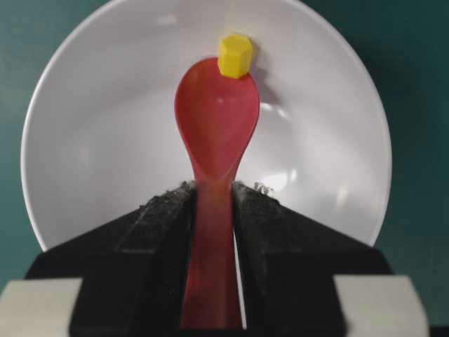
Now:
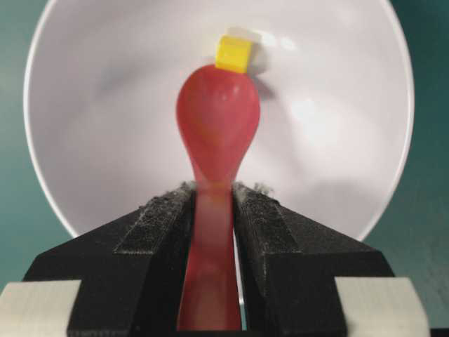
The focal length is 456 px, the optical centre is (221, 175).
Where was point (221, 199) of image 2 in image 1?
moved
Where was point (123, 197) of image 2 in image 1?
hidden
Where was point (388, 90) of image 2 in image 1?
[370, 176]
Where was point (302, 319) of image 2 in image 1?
on the gripper
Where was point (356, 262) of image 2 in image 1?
on the gripper
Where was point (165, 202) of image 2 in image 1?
on the gripper
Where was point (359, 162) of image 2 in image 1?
hidden
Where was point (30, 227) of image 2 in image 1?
[13, 244]
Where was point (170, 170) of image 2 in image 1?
hidden
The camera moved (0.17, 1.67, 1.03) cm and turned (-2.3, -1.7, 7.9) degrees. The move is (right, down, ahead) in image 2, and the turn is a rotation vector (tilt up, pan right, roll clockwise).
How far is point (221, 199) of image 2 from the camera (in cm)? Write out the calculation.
In image 1: it moved, so can't triangulate
Depth by eye ≈ 14.2 cm
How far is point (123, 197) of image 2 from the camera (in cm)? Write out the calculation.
In image 1: hidden, so can't triangulate
Depth by eye ≈ 21.9 cm
